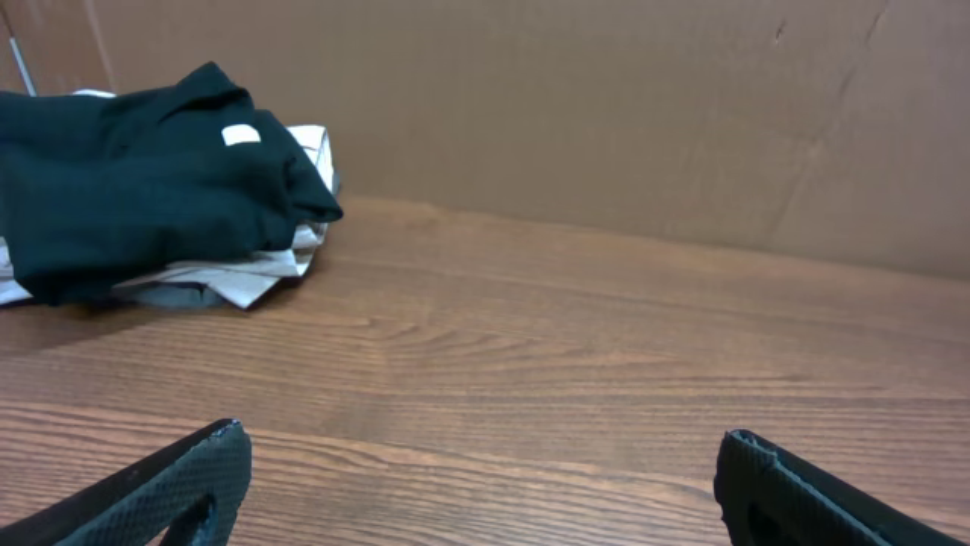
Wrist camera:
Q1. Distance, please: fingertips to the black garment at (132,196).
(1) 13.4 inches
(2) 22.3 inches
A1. 1

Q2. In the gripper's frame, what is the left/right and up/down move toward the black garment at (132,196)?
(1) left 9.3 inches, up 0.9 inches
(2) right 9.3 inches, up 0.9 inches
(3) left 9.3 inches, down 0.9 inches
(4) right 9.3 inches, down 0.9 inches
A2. 3

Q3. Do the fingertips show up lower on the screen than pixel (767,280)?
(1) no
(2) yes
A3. 2

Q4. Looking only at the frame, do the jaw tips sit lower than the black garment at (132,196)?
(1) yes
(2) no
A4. 1

